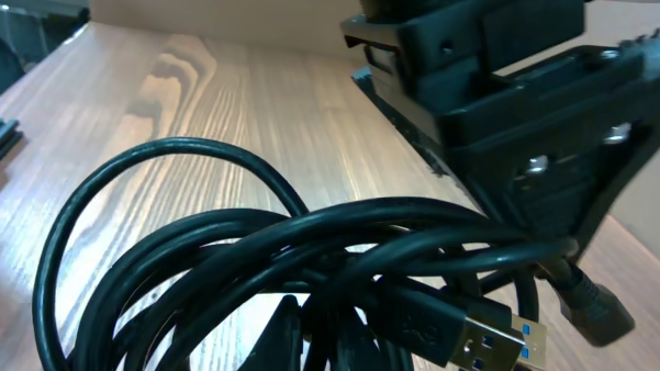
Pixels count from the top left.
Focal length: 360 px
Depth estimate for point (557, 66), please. 8.3 cm
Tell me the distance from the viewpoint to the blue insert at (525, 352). 9.2 cm
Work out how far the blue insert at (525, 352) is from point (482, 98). 6.5 cm
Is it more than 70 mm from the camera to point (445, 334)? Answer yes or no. yes
